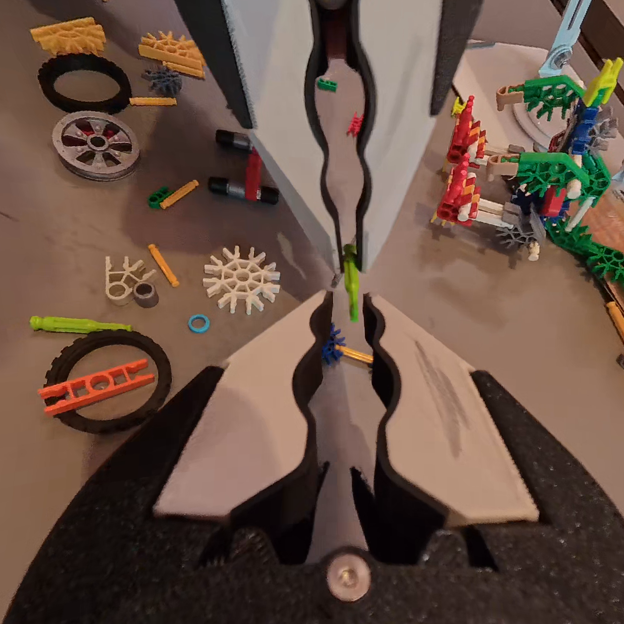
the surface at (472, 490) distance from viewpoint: 6 centimeters.
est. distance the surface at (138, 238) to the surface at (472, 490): 20 centimeters.
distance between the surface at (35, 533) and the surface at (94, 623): 12 centimeters.
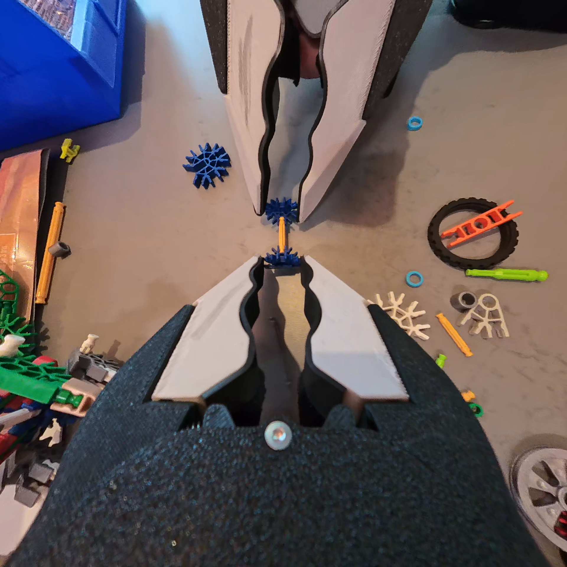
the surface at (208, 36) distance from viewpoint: 11 centimeters.
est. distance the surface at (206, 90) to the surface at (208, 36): 12 centimeters.
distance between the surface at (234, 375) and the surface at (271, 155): 17 centimeters.
